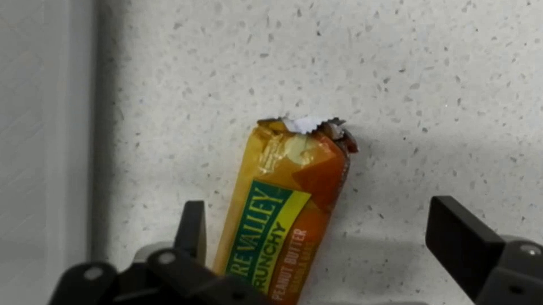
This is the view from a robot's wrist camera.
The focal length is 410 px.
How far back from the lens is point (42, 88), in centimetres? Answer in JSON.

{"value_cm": 15.7}

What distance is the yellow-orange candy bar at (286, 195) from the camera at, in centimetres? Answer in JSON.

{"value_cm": 16.8}

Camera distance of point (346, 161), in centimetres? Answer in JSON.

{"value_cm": 17.1}

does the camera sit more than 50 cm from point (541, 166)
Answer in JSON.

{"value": false}

